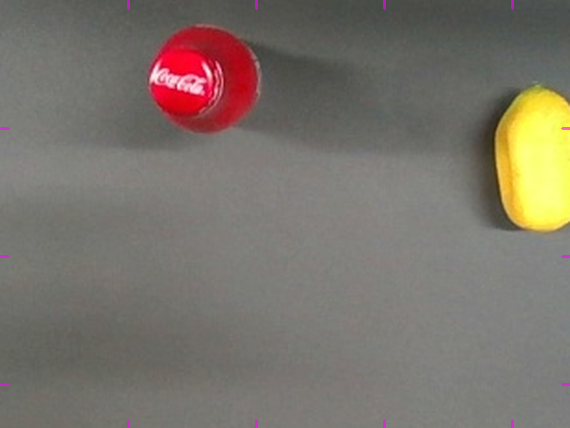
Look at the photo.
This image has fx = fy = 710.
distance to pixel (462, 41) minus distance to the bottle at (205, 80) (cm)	13.9
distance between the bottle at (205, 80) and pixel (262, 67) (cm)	14.5
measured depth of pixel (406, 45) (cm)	45.9
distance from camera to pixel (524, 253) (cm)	48.3
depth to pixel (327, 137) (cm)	46.8
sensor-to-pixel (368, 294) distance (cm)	48.7
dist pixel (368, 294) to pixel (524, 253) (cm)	10.7
